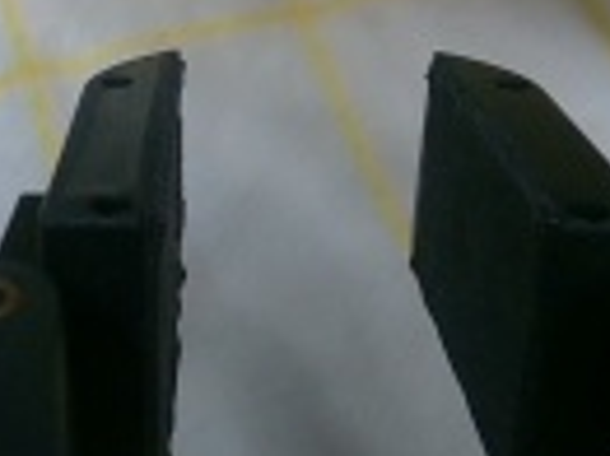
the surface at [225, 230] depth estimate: 145 mm
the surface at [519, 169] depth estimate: 82 mm
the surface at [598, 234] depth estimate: 76 mm
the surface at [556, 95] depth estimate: 166 mm
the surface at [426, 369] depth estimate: 146 mm
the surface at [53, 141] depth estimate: 144 mm
